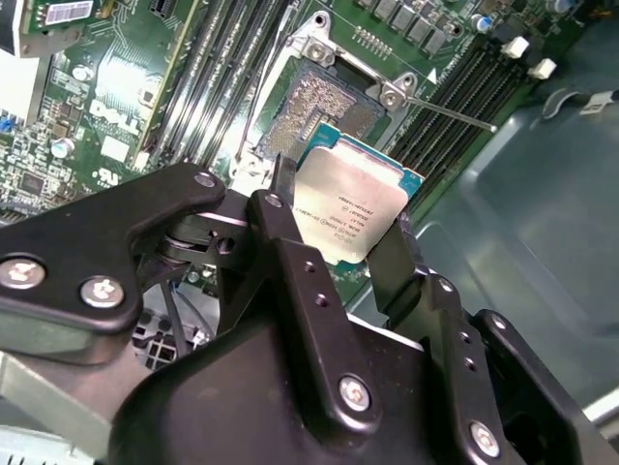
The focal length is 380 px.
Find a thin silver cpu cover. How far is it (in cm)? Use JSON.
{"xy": [351, 189], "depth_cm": 14.1}
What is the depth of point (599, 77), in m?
0.178
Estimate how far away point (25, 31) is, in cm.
12.3
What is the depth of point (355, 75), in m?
0.200
